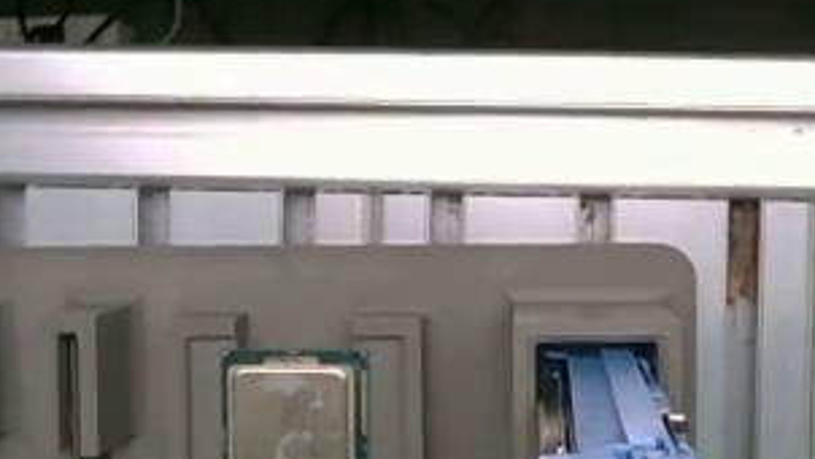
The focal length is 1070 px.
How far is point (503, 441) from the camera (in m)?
0.28
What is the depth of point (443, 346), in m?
0.28
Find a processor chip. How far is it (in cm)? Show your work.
Location: (292, 403)
Opposite edges: (225, 423), (362, 423)
Span in the image = 362 - 225 = 137 px
Physical span ≈ 3.5 cm
Depth = focal length · physical span / span in the image = 1070 · 3.5 / 137 = 27.3 cm
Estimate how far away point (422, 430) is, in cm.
27.0
